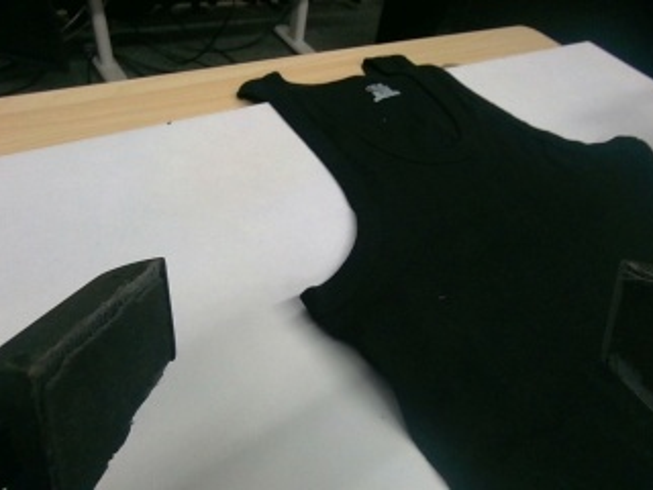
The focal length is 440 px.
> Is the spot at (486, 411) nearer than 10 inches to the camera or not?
Yes
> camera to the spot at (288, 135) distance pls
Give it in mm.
Roughly 342 millimeters
